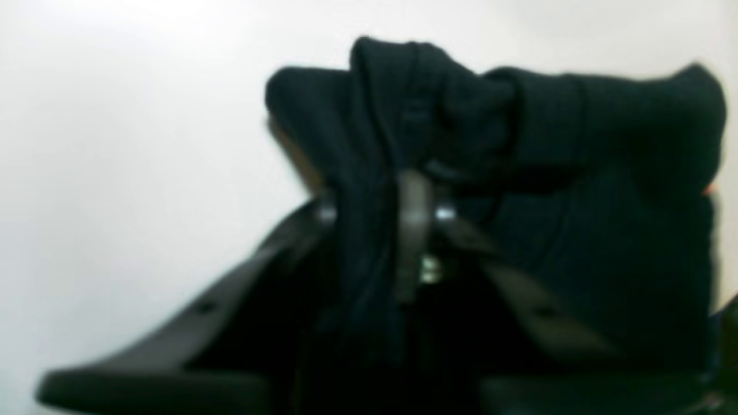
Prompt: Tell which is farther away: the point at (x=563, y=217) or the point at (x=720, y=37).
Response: the point at (x=720, y=37)

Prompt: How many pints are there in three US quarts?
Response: There are six pints in three US quarts.

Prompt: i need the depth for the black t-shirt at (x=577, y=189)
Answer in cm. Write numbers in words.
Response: fifteen centimetres

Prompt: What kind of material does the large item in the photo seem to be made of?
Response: It seems to be made of soft fabric.

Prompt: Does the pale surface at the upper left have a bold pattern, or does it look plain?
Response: It looks plain, with no bold pattern.

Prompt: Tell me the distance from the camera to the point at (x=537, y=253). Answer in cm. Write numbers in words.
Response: fifteen centimetres

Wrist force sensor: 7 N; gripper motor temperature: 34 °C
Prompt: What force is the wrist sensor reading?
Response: 7 N

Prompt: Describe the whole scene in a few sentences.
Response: A dark, crumpled piece of fabric is bunched up over a pale, plain surface. The view is close and blurry, with some dark shapes along the bottom of the picture.

